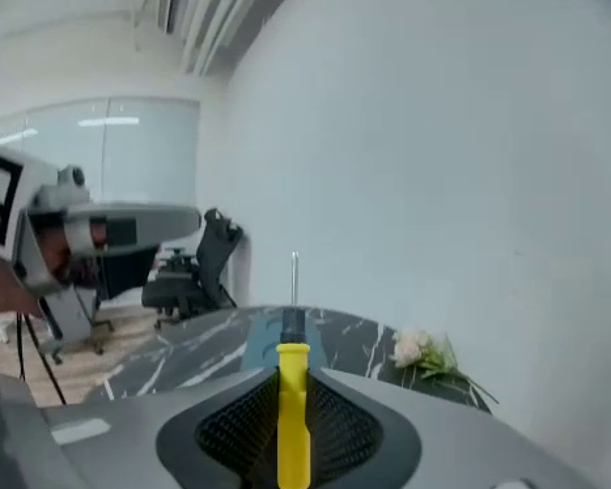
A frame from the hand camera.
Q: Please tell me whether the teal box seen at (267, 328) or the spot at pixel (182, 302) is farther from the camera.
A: the spot at pixel (182, 302)
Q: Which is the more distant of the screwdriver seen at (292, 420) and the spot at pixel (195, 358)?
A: the spot at pixel (195, 358)
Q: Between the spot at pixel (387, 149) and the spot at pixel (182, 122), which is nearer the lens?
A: the spot at pixel (387, 149)
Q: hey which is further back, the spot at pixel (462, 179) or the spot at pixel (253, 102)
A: the spot at pixel (253, 102)
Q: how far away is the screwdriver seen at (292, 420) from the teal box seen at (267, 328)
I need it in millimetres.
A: roughly 320mm
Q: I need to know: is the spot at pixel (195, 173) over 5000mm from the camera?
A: no
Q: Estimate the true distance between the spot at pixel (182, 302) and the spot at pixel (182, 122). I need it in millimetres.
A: roughly 2052mm
